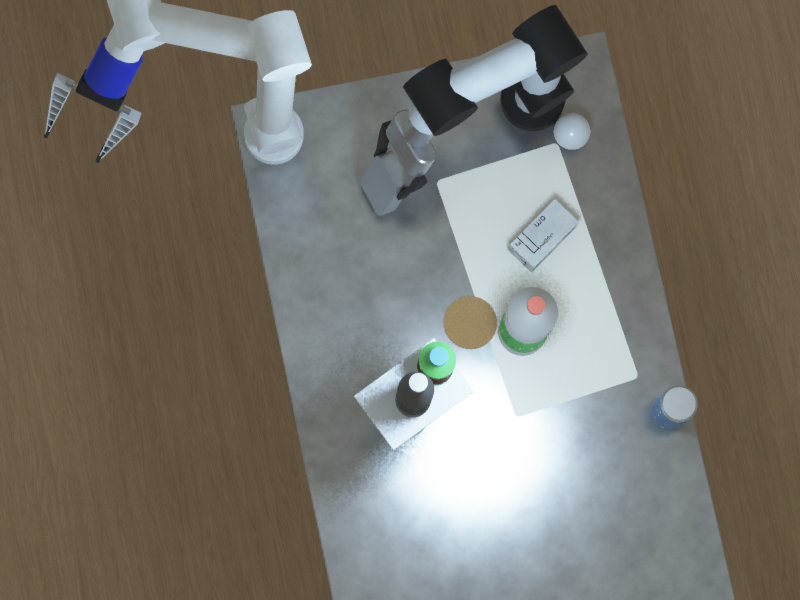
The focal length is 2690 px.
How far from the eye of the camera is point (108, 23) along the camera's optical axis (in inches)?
232.21

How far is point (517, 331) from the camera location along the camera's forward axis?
4641 mm

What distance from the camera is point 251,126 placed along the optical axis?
4803 mm

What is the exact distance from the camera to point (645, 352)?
16.010ft

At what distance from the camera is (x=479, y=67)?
4.518 meters

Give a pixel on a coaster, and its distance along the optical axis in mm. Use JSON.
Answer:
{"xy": [470, 322], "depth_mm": 4873}

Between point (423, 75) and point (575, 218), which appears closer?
point (423, 75)

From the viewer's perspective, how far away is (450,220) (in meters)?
4.906

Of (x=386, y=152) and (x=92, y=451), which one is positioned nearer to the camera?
(x=386, y=152)

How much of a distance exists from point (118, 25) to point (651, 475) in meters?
1.287

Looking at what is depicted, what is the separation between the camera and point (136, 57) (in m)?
4.383

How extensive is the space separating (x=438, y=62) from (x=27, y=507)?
169.4 centimetres

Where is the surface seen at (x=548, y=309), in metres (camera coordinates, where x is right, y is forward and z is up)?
(0.255, 4.612, -0.016)

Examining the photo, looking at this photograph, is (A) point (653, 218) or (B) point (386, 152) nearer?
(B) point (386, 152)

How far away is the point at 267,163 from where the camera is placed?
4905mm

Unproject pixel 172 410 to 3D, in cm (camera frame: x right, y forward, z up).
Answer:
(-48.8, 576.8, -23.7)

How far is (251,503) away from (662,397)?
129.2cm

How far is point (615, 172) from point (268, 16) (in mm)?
927
